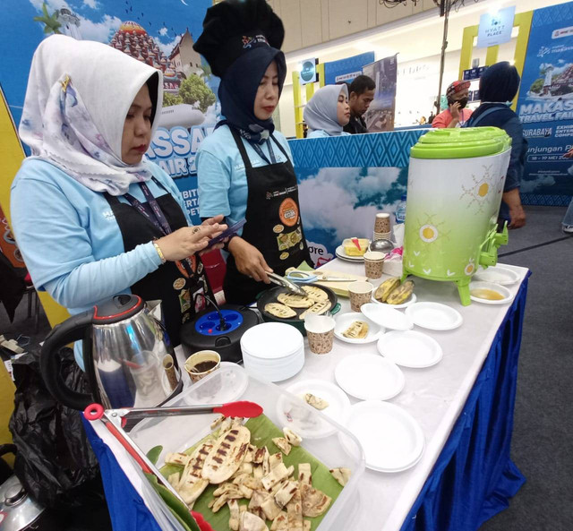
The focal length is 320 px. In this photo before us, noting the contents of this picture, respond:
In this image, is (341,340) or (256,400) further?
(341,340)

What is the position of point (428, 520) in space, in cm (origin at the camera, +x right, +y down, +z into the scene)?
(27, 48, 60)

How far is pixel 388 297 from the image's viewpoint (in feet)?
3.75

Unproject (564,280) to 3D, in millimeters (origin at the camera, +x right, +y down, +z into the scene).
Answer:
(2522, 138, 2898)

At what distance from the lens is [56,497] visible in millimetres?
1220

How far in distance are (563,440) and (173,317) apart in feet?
6.24

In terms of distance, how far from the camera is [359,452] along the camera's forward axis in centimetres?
54

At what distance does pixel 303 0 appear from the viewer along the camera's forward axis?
25.6 ft

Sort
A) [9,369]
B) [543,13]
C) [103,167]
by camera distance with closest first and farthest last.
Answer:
[103,167] < [9,369] < [543,13]

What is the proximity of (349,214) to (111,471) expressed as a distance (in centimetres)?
186

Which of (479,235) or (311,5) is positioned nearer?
(479,235)

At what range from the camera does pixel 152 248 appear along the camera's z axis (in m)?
0.84

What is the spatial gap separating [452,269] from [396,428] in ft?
1.97

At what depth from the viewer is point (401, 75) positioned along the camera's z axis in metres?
9.04

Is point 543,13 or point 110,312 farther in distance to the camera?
point 543,13

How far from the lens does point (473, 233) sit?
3.30 feet

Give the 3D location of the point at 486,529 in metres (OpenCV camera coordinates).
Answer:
(0.76, 1.01, 1.22)

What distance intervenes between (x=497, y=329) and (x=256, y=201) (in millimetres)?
1021

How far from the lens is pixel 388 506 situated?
538 millimetres

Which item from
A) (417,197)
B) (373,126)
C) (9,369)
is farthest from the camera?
(373,126)

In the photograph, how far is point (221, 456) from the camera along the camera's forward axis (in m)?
0.61

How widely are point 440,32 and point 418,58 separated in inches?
64.3

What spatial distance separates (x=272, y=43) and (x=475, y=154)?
1.11 m
